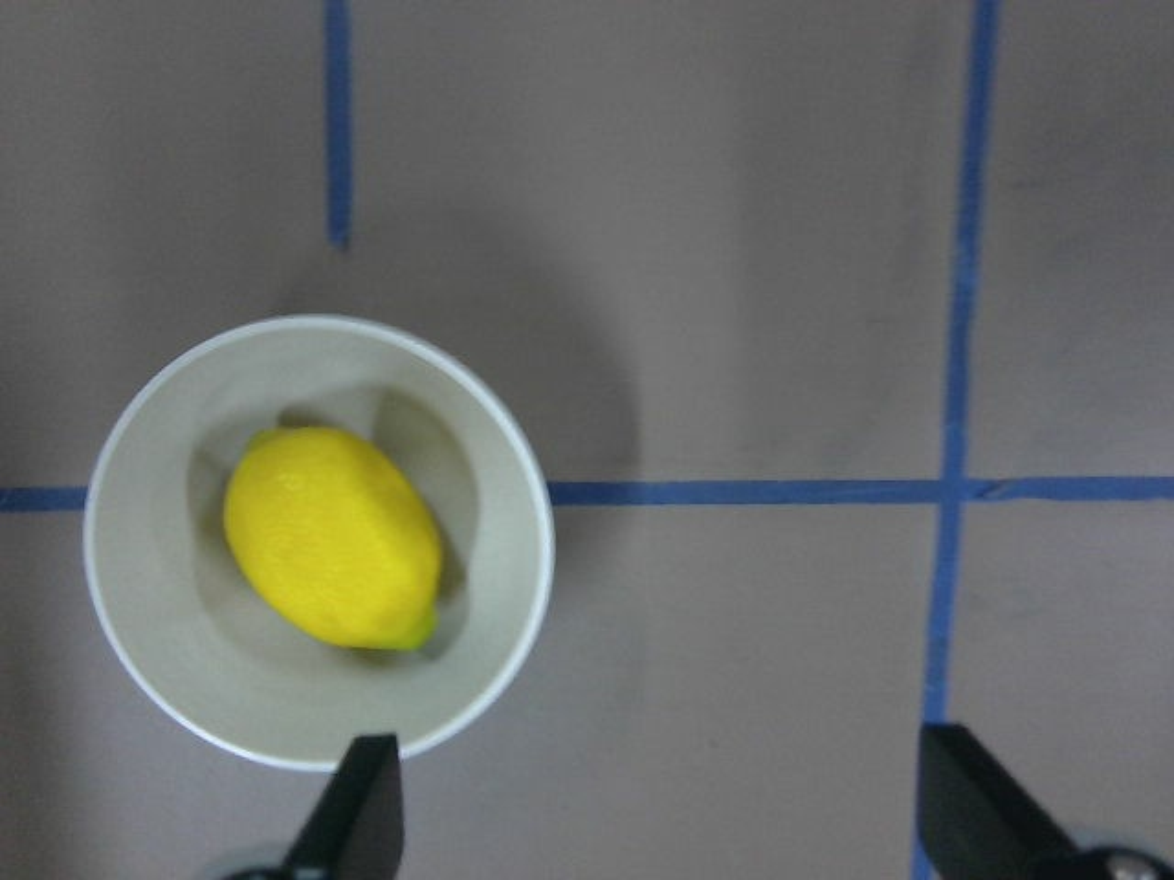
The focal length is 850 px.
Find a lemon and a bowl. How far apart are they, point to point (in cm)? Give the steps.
Lemon: at (332, 536), depth ≈ 29.0 cm
Bowl: at (283, 697), depth ≈ 31.1 cm
Gap in the image plane ≈ 6.6 cm
Depth gap = 31.1 − 29.0 = 2.1 cm
Straight-line distance = √(gap in the image plane² + depth gap²) = √(6.6² + 2.1²) = 6.9 cm
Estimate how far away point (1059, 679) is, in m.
0.360
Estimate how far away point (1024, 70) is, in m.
0.321
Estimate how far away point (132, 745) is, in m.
0.360
